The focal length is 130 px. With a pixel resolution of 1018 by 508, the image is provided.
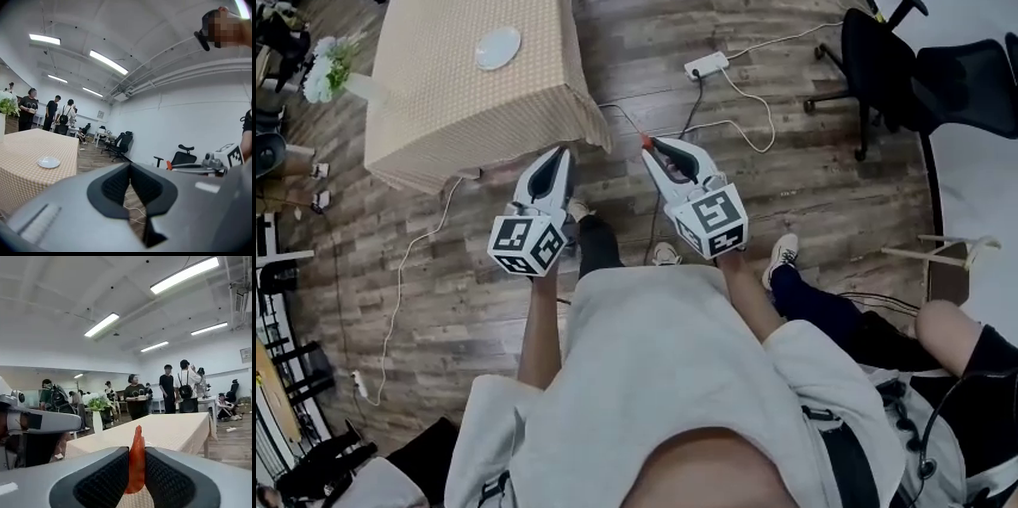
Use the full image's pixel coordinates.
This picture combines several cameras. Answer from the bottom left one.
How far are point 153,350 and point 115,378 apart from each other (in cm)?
237.2

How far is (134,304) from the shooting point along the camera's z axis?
3.408 meters

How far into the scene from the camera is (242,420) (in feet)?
8.089

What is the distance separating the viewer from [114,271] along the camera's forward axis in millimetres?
2311

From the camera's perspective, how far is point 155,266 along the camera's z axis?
2168 mm

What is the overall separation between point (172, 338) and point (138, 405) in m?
3.665

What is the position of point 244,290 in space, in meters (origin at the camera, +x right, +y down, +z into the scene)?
(2.648, -2.122, 1.885)

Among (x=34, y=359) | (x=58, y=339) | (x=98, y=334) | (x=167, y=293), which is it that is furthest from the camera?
(x=98, y=334)

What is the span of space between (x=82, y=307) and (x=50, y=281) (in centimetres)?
113.8

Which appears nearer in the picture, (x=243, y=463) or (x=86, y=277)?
(x=243, y=463)

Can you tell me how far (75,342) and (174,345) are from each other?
4243mm

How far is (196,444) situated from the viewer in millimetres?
766

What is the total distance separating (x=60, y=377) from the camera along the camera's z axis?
5.989m

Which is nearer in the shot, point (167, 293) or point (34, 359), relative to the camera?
point (167, 293)

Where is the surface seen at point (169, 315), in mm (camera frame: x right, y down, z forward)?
(1395, -2190, 3793)

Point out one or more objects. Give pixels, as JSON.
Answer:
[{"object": "orange-red shrimp", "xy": [136, 459]}]

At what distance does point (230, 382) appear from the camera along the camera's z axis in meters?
4.183

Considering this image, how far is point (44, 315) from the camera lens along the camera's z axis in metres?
3.261
